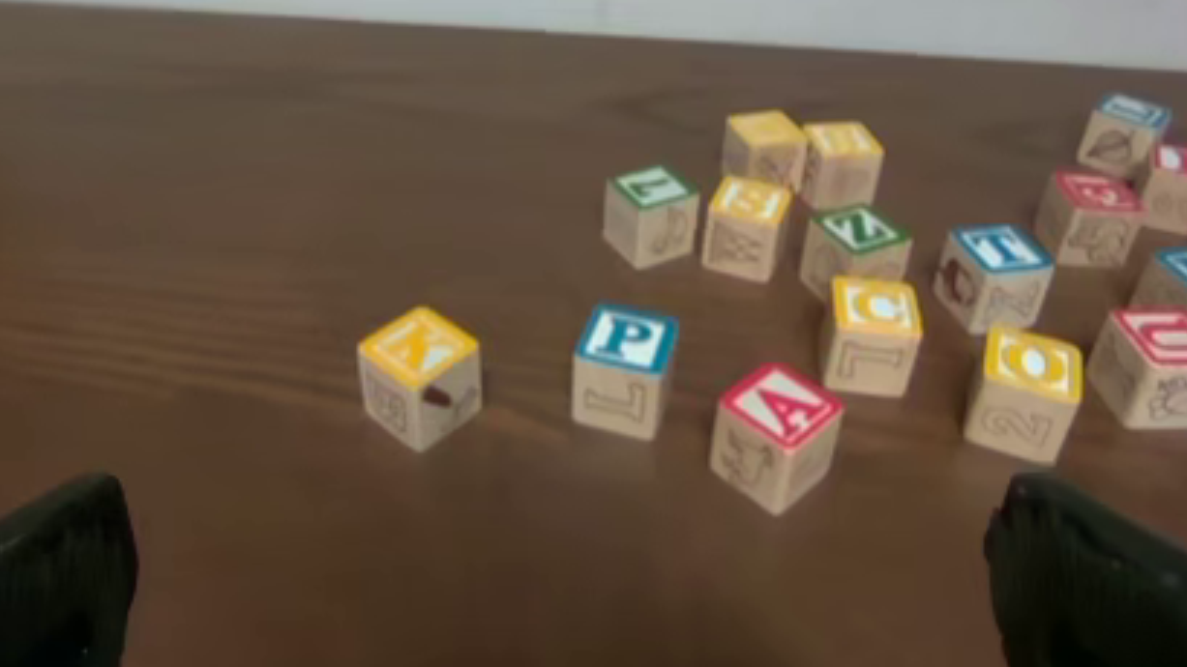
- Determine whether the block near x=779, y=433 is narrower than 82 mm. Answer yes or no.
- yes
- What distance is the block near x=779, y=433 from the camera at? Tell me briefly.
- Measured from the camera, the block near x=779, y=433 is 287 mm away.
